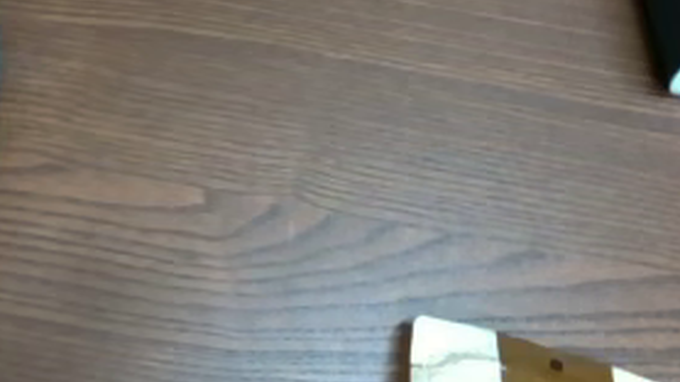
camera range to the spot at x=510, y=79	0.47 m
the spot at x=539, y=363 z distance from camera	0.40 m
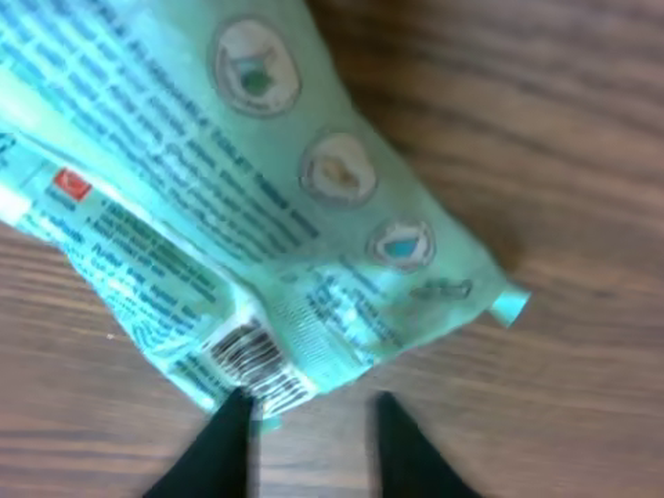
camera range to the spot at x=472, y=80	0.09 m
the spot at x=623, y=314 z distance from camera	0.12 m
